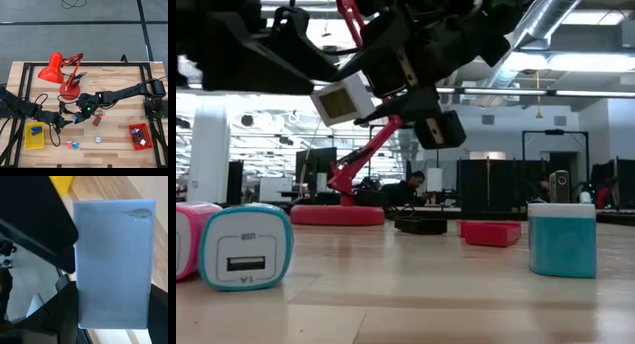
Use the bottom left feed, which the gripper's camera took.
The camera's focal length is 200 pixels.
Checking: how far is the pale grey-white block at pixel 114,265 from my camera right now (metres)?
It's about 0.088 m away.
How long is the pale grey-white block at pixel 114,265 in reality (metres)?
Roughly 0.058 m at its longest.
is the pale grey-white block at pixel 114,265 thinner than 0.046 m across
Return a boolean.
true
